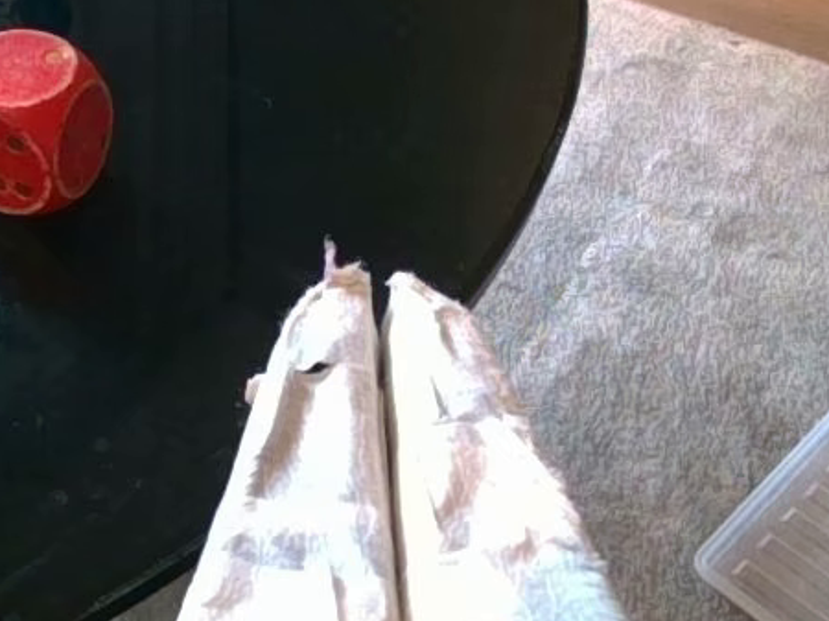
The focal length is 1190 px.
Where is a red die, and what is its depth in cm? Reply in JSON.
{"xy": [17, 98], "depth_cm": 41.1}
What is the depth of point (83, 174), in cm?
44.1
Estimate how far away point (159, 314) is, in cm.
41.6
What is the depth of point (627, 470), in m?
0.918
